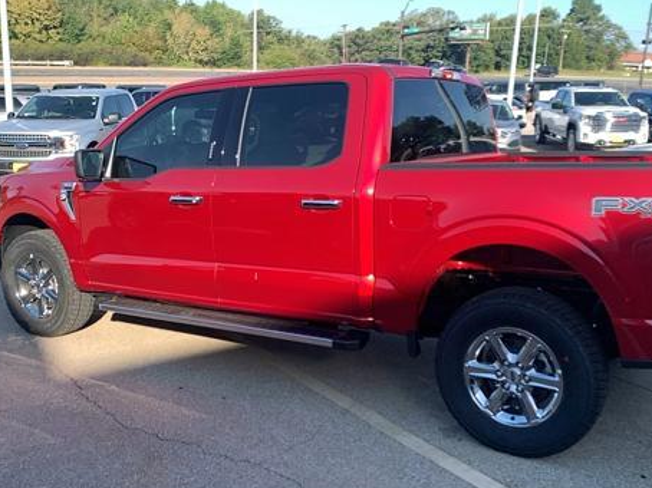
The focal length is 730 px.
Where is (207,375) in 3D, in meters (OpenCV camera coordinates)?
(-0.81, 0.90, 5.01)

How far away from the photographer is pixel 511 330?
12.2ft

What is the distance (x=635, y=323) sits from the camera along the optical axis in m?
3.45

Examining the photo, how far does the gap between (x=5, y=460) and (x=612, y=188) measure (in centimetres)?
334

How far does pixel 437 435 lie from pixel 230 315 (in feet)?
5.20

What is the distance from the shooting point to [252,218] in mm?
4489

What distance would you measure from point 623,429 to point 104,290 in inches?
145

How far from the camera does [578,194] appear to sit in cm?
347

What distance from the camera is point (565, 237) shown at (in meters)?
3.51

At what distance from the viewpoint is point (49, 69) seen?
216ft

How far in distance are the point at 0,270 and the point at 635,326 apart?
4.85 m

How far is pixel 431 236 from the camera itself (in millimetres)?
3903

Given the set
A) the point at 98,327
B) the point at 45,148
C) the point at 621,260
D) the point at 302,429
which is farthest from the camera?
the point at 45,148

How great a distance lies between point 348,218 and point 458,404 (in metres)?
1.19

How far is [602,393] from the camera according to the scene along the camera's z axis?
3563 millimetres

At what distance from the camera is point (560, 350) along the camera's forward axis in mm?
3586

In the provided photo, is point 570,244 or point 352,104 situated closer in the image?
point 570,244

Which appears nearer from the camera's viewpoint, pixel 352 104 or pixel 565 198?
pixel 565 198

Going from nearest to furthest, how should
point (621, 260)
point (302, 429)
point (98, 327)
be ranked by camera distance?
point (621, 260)
point (302, 429)
point (98, 327)

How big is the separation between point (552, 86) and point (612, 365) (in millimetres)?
44127

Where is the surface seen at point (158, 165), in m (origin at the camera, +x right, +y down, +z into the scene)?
(-1.14, -0.53, 5.03)

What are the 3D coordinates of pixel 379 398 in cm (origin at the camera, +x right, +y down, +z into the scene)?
(35, 99, 466)

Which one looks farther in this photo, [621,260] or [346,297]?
[346,297]
